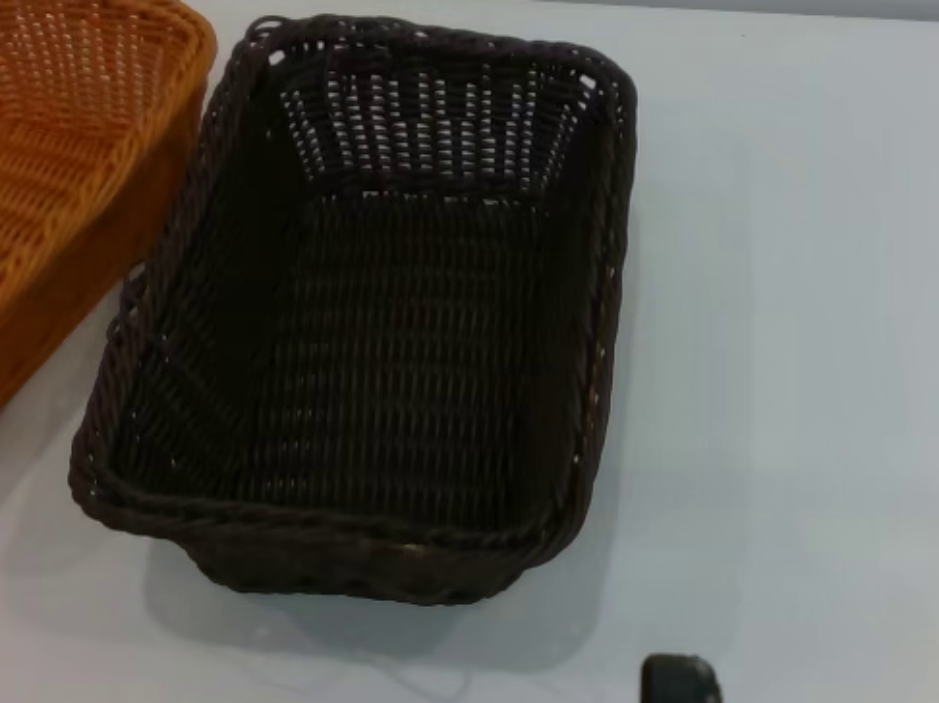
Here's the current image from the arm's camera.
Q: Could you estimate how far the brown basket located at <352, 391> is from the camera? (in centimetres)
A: 56.4
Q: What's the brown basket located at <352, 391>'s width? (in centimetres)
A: 19.7
